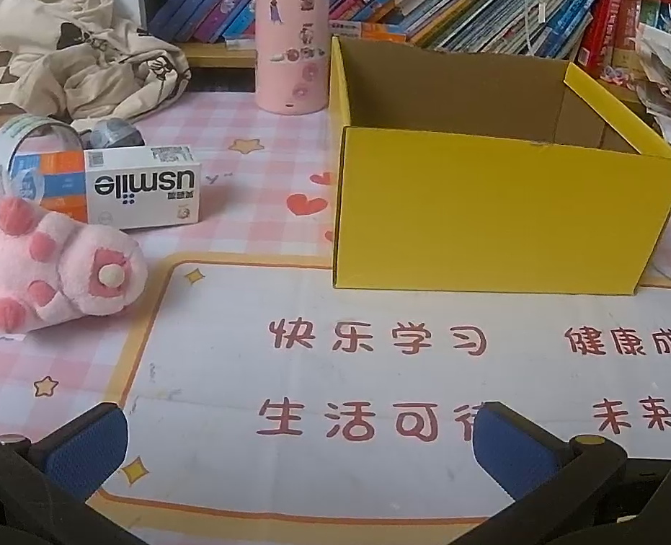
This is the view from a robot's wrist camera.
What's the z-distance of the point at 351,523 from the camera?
0.240 m
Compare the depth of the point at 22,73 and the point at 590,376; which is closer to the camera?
The point at 590,376
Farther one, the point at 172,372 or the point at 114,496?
The point at 172,372
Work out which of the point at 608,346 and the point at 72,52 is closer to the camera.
The point at 608,346
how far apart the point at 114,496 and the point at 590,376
0.292 m
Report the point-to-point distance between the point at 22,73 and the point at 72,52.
0.063 m
